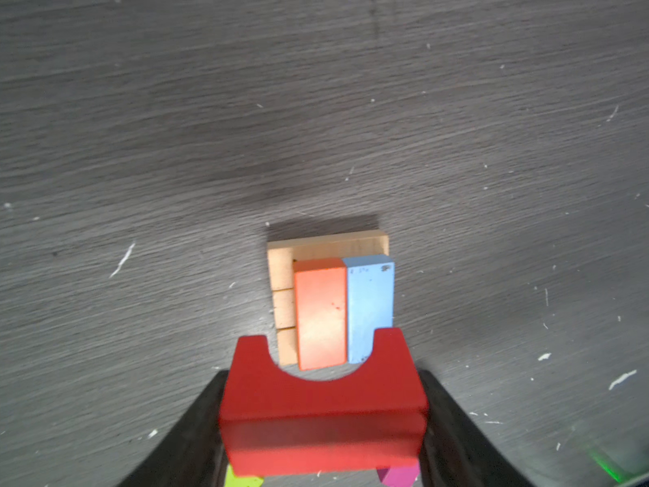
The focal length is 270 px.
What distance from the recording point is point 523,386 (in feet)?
0.831

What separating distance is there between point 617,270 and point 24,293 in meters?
0.433

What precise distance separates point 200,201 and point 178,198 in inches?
0.46

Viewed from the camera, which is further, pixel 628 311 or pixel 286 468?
pixel 628 311

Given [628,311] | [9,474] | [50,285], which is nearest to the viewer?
[50,285]

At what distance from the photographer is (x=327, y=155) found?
0.165m

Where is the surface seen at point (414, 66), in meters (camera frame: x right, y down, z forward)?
(0.055, -0.101, 0.163)

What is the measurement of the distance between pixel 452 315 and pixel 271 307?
139 millimetres

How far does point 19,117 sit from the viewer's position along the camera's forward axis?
0.129m

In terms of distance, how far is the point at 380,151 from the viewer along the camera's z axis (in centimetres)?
17.2

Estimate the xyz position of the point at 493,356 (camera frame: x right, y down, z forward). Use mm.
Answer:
(143, 89, 237)

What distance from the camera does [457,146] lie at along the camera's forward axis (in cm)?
18.2

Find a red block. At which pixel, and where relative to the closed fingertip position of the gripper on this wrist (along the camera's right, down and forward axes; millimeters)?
(323, 405), offset (2, -11, -28)

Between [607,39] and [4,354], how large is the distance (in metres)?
0.426

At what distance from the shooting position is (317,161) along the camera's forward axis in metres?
0.165

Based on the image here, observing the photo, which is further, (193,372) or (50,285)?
(193,372)

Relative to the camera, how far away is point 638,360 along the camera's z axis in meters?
0.279

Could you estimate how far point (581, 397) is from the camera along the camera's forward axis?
27.4cm
